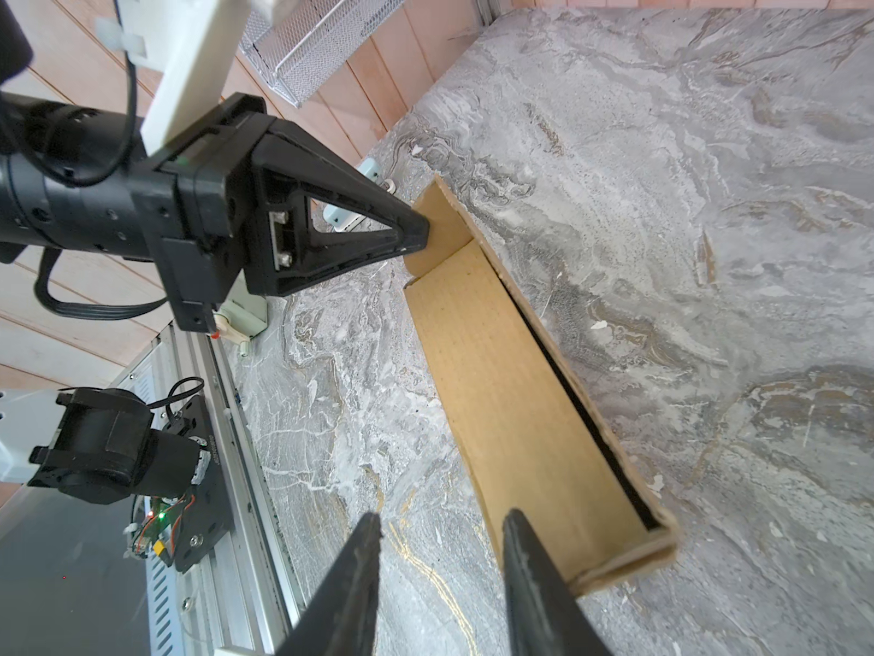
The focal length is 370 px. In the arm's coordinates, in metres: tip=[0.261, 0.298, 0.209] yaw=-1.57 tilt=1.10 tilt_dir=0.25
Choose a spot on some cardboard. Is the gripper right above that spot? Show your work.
Cardboard: at (492, 394)
Spot straight below the gripper: (572, 562)
Error right in the image ≈ 0.003 m
Error up in the image ≈ 0.049 m
Image right, in the arm's axes = (cos(yaw), sin(yaw)) = (cos(-1.57), sin(-1.57)) = (0.001, -1.000)
Image up, in the arm's axes = (-sin(yaw), cos(yaw)) = (1.000, 0.001)
Move = error right × image right + error up × image up = 0.003 × (0.001, -1.000) + 0.049 × (1.000, 0.001) = (0.049, -0.003) m
New position = tip + move = (0.261, 0.298) + (0.049, -0.003) = (0.310, 0.295) m
Length of the move = √(0.049² + (-0.003)²) = 0.049 m
Lined up (within 0.02 m)? 0.049 ≥ 0.02, so no
